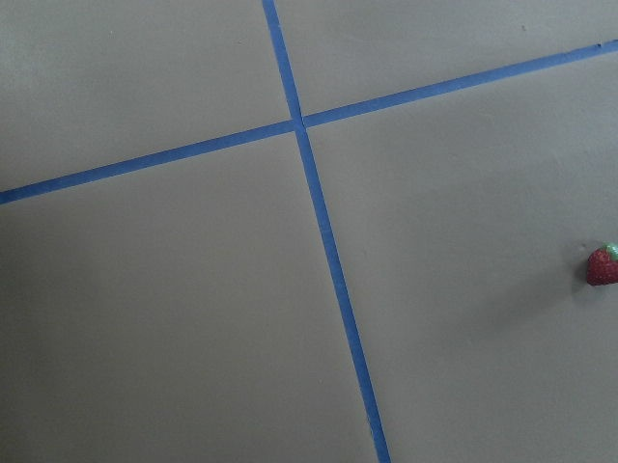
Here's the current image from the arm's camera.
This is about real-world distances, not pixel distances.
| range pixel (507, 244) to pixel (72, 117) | 37.8 cm |
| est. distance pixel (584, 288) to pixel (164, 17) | 42.0 cm |
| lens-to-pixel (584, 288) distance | 37.5 cm |
